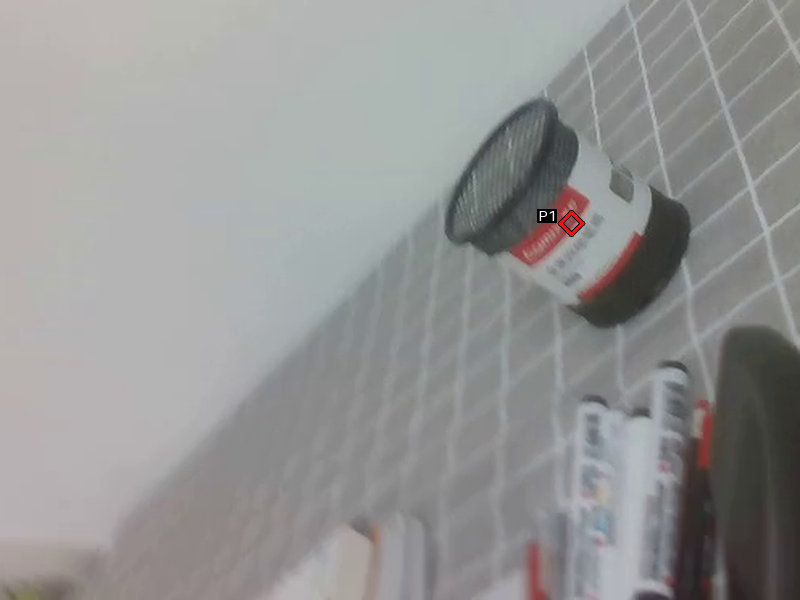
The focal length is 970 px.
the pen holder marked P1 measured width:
3 inches.
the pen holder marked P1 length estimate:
5 inches.
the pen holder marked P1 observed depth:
19 inches.
